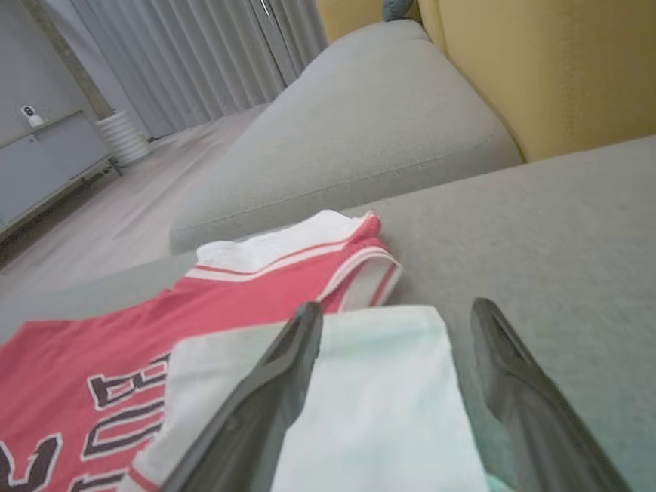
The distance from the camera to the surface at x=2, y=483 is 8.2 in.
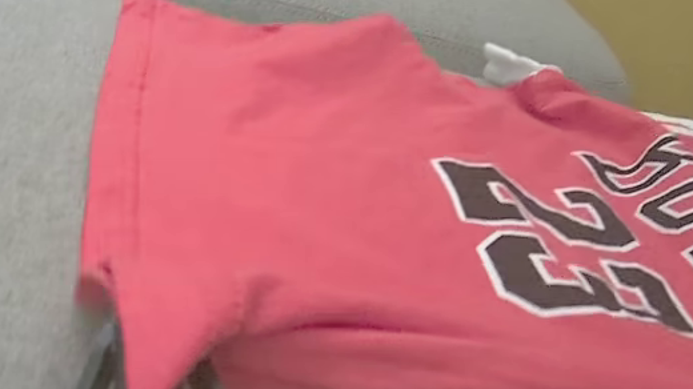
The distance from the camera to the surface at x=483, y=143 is 13.0 in.
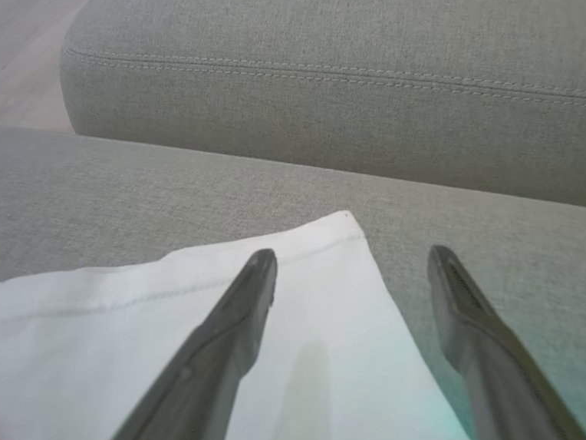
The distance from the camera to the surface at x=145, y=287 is 5.7 in.
